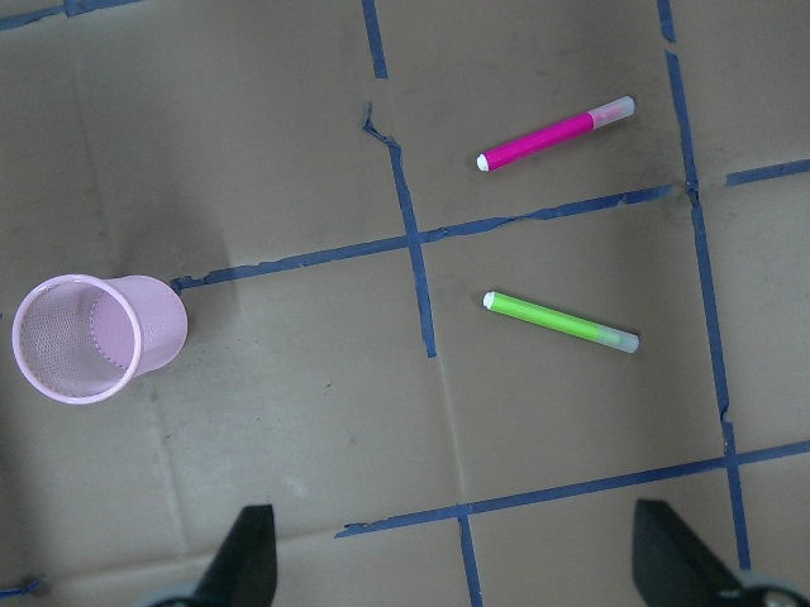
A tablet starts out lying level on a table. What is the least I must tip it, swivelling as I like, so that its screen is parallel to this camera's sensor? ~5°.
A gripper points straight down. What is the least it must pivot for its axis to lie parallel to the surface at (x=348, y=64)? ~90°.
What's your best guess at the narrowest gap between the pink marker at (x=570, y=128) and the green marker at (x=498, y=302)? ~100 millimeters.
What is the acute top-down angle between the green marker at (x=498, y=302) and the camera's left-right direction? ~17°.
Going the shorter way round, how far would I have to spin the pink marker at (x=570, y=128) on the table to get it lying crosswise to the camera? ~22°.
